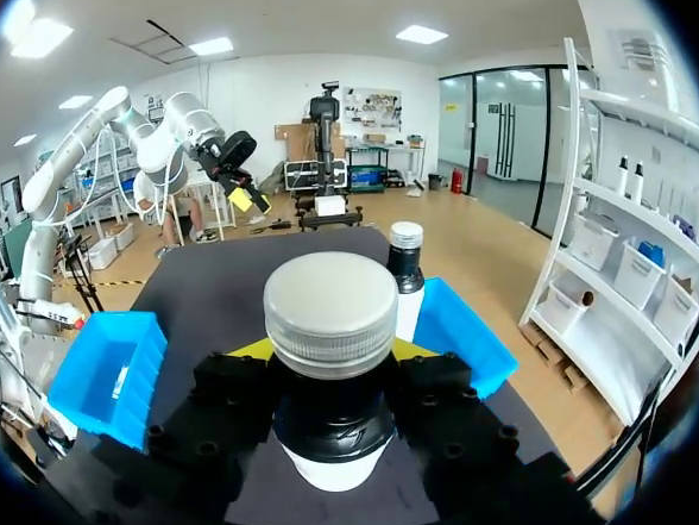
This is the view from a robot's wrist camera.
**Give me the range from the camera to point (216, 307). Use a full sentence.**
Seen from the camera, point (216, 307) lies at a depth of 451 millimetres.

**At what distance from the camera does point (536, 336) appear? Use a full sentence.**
The distance from the camera to point (536, 336) is 1198 millimetres.

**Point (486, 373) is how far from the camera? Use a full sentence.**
From where the picture was taken, point (486, 373) is about 303 millimetres away.

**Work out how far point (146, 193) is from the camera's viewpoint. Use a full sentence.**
The distance from the camera to point (146, 193) is 1740 millimetres.

